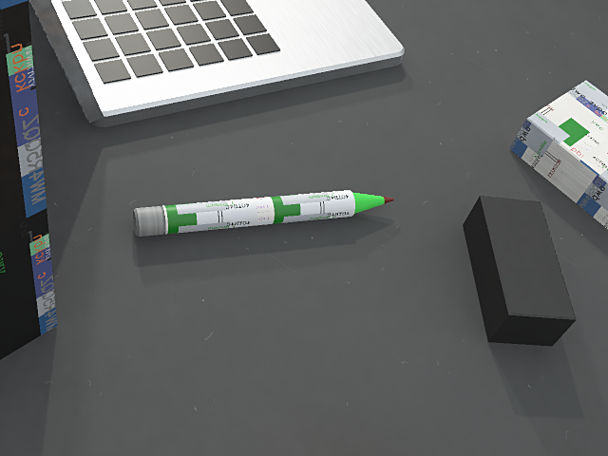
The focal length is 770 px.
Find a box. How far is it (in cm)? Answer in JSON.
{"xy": [517, 273], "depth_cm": 38.1}
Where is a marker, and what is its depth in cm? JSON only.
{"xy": [251, 212], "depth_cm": 39.0}
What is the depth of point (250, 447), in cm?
32.7
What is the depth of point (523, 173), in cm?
46.7
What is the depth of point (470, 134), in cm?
47.9
